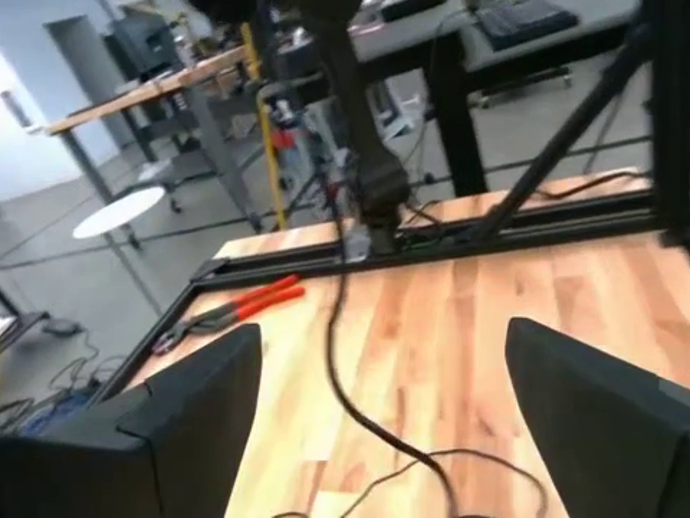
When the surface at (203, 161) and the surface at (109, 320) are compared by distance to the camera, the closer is the surface at (109, 320).
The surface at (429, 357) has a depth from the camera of 0.5 m.
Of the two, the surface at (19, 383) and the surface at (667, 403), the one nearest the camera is the surface at (667, 403).
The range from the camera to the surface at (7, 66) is 5.0 m.
